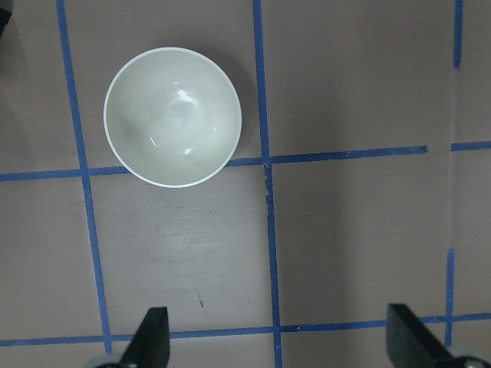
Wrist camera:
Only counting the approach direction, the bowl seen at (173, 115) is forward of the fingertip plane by 30.8 centimeters.
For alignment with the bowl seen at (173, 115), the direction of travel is left.
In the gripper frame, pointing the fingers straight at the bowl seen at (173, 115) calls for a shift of 10.8 centimeters to the left and 11.5 centimeters up.
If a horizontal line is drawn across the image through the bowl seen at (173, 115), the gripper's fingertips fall below it.
